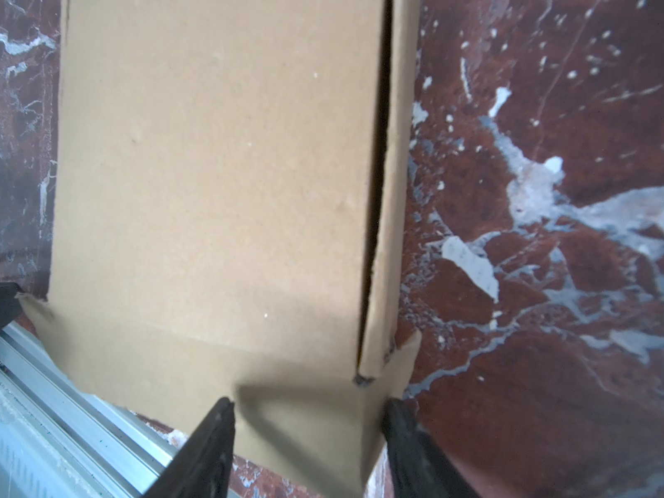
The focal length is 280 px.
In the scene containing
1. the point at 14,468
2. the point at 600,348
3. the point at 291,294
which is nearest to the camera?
the point at 291,294

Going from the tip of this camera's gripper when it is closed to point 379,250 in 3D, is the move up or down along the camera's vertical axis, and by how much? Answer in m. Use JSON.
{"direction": "up", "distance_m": 0.051}

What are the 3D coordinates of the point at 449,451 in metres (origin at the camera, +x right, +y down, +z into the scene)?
(0.047, 0.078, 0.120)

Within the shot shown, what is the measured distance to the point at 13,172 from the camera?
0.229 meters

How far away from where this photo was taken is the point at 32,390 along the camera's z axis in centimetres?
22.4

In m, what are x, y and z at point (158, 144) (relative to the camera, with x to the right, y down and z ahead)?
(-0.065, -0.037, 0.099)

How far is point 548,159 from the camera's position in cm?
10.9

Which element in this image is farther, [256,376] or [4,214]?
[4,214]

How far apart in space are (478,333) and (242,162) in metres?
0.107

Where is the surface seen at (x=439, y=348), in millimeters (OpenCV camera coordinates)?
(44, 38, 121)

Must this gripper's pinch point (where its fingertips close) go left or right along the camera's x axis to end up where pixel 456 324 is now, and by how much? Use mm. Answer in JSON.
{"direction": "right", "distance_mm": 58}

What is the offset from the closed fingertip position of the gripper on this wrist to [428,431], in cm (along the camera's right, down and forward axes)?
(4.9, 2.1, 2.8)

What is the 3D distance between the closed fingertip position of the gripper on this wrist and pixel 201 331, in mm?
45

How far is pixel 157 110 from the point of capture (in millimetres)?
99

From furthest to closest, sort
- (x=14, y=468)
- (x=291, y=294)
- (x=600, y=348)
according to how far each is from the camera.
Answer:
1. (x=14, y=468)
2. (x=600, y=348)
3. (x=291, y=294)

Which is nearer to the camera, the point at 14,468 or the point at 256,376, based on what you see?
the point at 256,376

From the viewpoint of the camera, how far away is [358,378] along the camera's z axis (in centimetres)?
8.0

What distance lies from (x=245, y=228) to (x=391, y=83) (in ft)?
0.189

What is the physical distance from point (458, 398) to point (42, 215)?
1.058 ft

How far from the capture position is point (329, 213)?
80 millimetres

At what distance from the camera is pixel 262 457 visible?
9.5 cm

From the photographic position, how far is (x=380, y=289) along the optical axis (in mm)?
78

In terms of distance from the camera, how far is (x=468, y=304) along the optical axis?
11.7cm

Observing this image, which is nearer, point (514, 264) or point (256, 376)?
point (256, 376)

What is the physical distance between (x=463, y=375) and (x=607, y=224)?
2.74 inches

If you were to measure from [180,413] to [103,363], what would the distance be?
0.045m

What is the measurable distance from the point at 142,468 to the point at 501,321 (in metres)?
0.234
